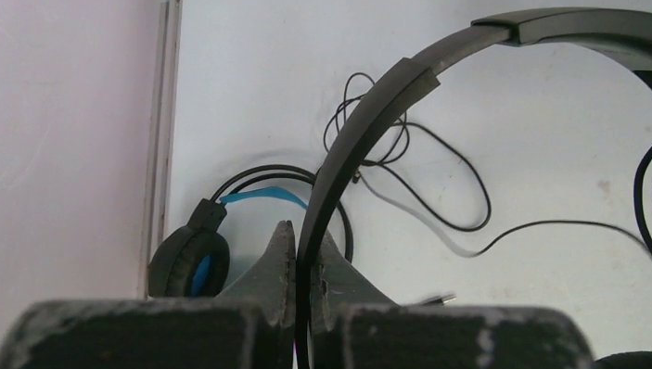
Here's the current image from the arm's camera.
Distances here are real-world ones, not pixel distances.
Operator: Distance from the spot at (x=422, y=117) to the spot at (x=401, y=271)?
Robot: 17.5 centimeters.
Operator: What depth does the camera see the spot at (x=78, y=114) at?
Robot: 47.7 centimeters.
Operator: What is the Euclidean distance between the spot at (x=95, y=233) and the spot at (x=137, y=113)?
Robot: 19.2 centimeters.
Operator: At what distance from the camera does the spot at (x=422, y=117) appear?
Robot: 46.1 centimeters.
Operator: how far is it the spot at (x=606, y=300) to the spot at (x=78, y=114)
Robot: 60.8 centimeters.
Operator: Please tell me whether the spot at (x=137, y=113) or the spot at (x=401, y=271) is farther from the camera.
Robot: The spot at (x=137, y=113).
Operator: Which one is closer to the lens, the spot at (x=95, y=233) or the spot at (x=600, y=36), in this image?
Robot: The spot at (x=600, y=36).
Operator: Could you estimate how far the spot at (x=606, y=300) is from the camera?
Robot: 37.9 centimeters.
